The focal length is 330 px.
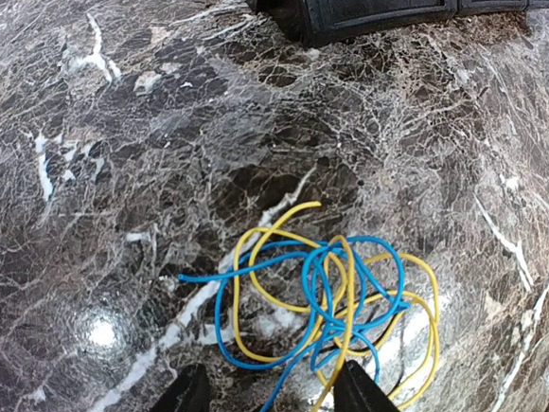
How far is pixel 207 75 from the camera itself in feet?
0.523

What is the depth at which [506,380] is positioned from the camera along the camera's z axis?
0.135m

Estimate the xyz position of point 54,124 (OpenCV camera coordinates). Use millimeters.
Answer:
(-117, -44, 142)

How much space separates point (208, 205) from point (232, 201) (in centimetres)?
1.1

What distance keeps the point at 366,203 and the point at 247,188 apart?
5.7 cm

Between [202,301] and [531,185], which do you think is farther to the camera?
[531,185]

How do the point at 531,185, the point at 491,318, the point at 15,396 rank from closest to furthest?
the point at 15,396
the point at 491,318
the point at 531,185

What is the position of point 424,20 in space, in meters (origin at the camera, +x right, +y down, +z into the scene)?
(0.092, -0.112, 0.161)

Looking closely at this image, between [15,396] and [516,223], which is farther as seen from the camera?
[516,223]

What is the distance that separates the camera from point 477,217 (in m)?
0.158

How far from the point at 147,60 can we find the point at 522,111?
259 mm

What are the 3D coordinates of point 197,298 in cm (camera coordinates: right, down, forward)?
(-3.2, 3.9, 13.1)

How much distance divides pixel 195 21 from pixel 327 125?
0.335 ft

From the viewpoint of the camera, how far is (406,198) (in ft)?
0.508

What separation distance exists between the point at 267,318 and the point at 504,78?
242mm

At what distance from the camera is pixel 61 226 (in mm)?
130

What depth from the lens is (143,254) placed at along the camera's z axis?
13.2 centimetres

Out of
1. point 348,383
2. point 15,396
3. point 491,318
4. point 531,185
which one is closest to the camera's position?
point 348,383

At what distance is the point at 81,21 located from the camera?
0.531ft

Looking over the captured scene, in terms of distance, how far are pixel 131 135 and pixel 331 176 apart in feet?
0.326

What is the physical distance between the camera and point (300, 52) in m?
0.171

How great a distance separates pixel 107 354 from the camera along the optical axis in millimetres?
118

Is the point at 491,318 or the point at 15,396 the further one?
the point at 491,318
